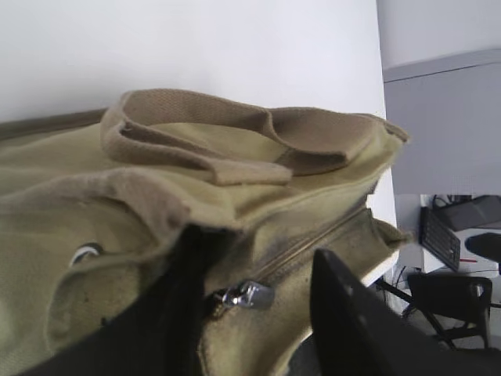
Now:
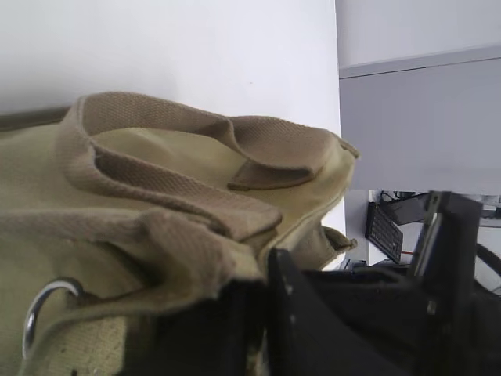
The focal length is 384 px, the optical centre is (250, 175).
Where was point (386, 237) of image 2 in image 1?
[442, 244]
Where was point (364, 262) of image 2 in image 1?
[419, 269]
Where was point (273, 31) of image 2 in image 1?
[313, 36]
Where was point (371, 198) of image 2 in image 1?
[423, 203]
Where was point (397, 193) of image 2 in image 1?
[451, 197]
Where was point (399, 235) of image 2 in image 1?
[456, 242]
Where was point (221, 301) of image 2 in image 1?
on the gripper
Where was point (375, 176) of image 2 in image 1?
[426, 180]
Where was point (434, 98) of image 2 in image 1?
[486, 95]
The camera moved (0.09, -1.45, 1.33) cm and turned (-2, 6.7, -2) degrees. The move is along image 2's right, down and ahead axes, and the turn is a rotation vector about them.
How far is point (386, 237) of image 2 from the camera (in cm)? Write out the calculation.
Match in image 1: (442, 244)
Lens distortion: small
With the camera's turn undone = (442, 244) rotated by (2, -6.7, 2) degrees = (386, 233)
Parallax in y = 233 − 237 = -4 px, too small to triangulate
Depth by eye ≈ 132.1 cm
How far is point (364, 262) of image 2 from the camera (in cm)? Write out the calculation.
Match in image 1: (419, 269)
Lens distortion: small
With the camera's turn undone = (419, 269) rotated by (2, -6.7, 2) degrees = (364, 256)
Parallax in y = 256 − 262 = -6 px, too small to triangulate
Depth by eye ≈ 124.3 cm
